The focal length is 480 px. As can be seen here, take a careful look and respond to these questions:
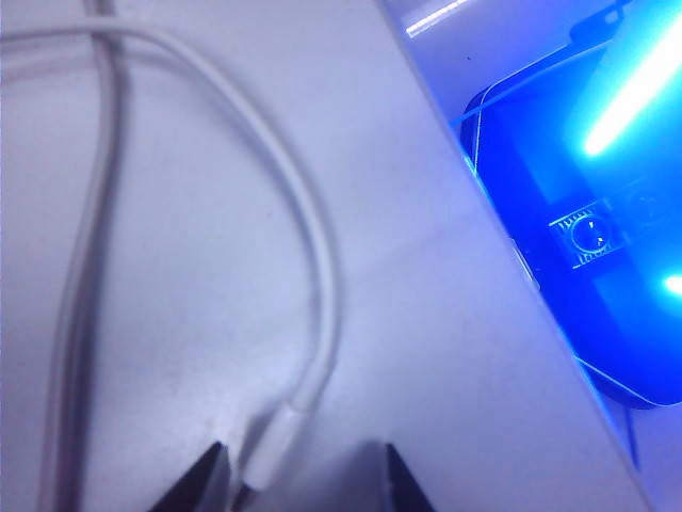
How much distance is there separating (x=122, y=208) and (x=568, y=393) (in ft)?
0.368

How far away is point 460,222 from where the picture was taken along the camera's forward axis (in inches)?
4.30

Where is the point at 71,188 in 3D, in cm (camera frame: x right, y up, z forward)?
(-7.0, 1.7, 12.2)

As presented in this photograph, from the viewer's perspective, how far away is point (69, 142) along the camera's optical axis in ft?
0.404

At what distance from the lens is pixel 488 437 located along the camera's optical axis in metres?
0.106

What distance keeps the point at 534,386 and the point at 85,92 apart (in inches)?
5.08

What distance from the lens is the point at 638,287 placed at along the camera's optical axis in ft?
1.917

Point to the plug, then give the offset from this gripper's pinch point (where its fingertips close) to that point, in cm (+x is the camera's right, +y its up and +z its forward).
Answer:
(272, 446), offset (-0.8, -0.4, 1.3)

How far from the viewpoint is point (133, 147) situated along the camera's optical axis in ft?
0.397

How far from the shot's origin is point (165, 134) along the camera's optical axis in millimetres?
120

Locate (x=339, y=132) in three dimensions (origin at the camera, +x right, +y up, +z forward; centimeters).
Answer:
(-0.3, 2.9, 11.4)

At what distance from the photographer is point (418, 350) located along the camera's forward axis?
0.357ft

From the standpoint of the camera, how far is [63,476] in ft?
0.384

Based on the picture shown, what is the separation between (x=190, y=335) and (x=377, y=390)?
0.152 feet

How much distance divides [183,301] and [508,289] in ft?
0.249
